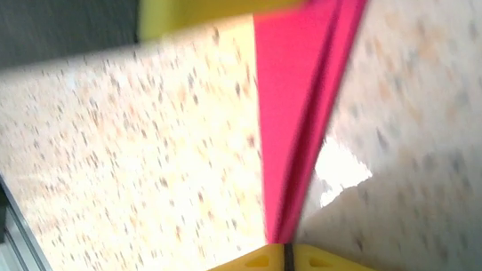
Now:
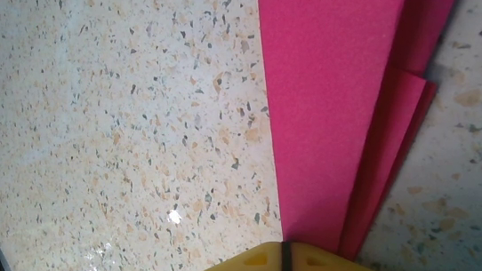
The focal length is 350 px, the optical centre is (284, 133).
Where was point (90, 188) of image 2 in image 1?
[80, 100]
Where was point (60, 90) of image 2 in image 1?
hidden
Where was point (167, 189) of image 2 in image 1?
[152, 81]
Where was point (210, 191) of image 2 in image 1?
[192, 72]
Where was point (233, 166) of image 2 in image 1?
[213, 40]
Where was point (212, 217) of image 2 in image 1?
[195, 99]
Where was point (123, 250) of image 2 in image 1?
[113, 155]
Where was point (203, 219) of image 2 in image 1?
[186, 104]
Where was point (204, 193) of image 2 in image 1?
[187, 75]
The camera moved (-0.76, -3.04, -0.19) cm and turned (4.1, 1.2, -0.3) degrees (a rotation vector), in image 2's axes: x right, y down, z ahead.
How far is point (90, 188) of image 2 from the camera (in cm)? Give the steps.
In image 1: (80, 100)
Lens distortion: small
Without the rotation = (80, 100) rotated by (-4.1, -1.2, 0.3) degrees = (71, 124)
Shift in y = 124 - 188 = -64 px
Pixels from centre = 124 - 133 = -9 px
Depth = (focal length * move down - pixels from centre * move ahead) / shift = (350 * (-3.04) - (-9) * (-0.19)) / (-64) = (-1064 - 1.71) / (-64) = -1065.71 / (-64) = 16.7 cm
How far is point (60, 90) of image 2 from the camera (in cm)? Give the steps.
In image 1: hidden, so can't triangulate
Depth by eye: about 17.2 cm
